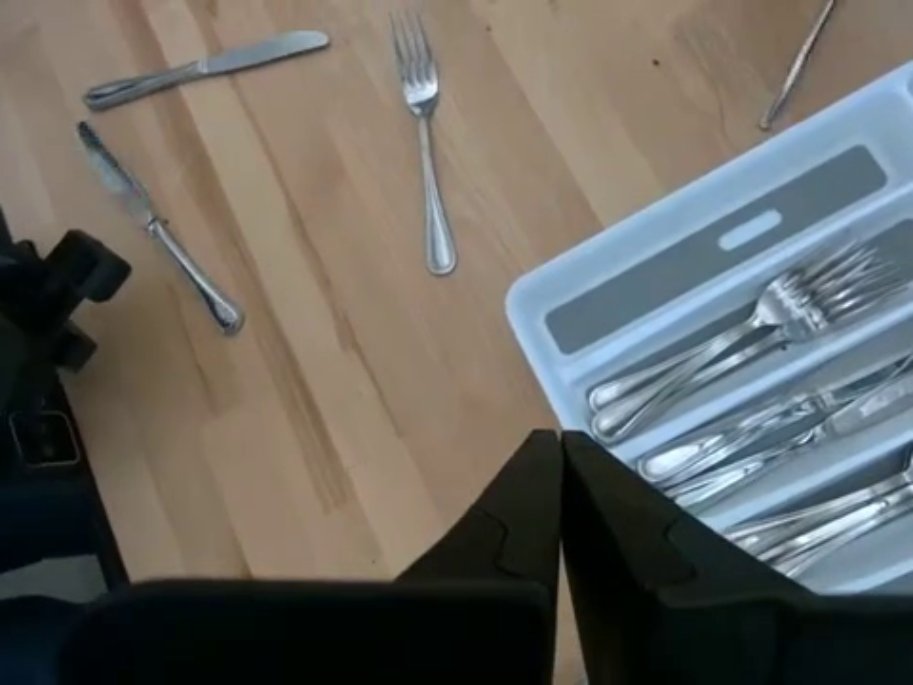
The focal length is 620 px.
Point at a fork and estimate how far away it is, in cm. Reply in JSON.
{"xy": [843, 282], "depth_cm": 36.6}
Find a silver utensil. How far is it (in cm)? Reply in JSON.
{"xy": [120, 181], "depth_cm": 48.5}
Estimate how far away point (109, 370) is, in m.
0.470
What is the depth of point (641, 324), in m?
0.390
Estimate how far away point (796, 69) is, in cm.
40.6
